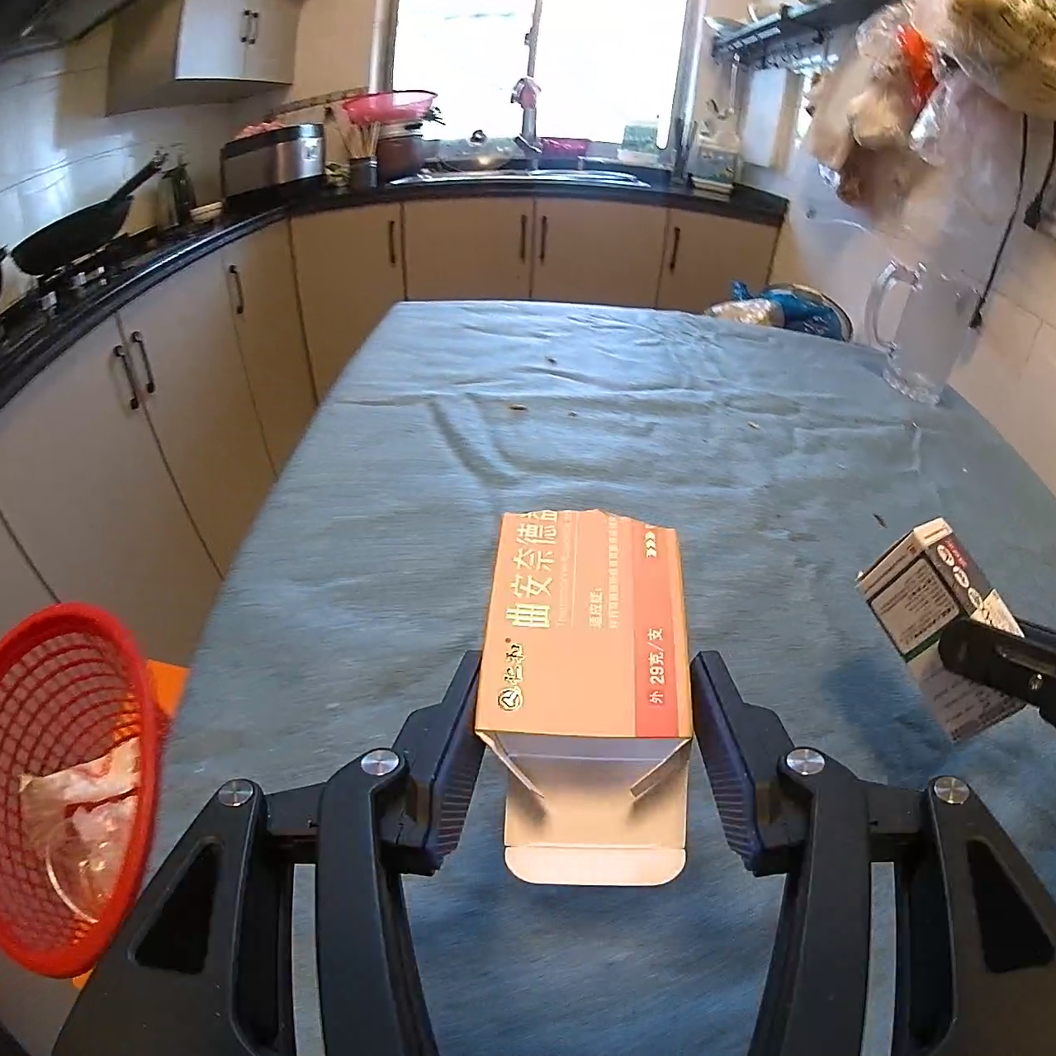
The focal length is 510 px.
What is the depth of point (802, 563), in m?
0.262
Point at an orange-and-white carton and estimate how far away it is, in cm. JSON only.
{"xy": [585, 711], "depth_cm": 9.9}
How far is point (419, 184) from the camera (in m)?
1.071
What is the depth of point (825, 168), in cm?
83.6
